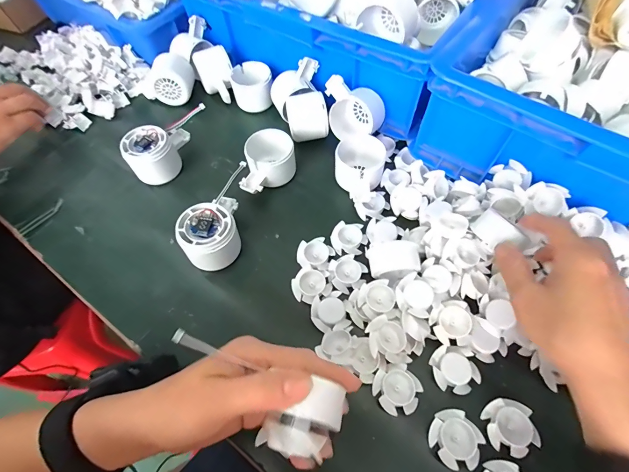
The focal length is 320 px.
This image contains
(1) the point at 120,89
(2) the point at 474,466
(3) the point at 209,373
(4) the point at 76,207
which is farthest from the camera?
(1) the point at 120,89

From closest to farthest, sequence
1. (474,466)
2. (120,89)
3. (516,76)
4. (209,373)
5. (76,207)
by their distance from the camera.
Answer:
(209,373), (474,466), (516,76), (76,207), (120,89)

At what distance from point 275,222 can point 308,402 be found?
10.59 inches

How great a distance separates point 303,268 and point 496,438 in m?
0.222

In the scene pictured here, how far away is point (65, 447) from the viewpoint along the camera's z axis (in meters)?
0.207

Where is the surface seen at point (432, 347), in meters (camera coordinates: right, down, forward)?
(0.111, 0.104, 0.301)

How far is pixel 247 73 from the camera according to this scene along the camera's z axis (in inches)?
19.25

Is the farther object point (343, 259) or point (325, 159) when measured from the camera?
point (325, 159)

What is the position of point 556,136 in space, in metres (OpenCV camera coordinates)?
(0.215, -0.088, 0.286)

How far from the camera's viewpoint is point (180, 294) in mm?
342

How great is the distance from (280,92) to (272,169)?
14.0cm

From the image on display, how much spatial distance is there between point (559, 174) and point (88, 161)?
0.572 m

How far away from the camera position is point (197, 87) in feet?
1.659

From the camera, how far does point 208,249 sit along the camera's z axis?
316 millimetres

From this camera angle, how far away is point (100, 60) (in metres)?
0.512

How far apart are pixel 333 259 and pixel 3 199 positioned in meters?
0.430

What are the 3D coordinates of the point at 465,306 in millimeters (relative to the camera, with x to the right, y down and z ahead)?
(141, 66, 300)

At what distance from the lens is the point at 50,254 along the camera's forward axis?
363 millimetres

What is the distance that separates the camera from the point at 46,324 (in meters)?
0.563

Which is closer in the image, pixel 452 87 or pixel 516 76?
pixel 452 87

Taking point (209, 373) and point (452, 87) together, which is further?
point (452, 87)

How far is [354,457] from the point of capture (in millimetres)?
271

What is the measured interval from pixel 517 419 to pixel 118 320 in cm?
37.6
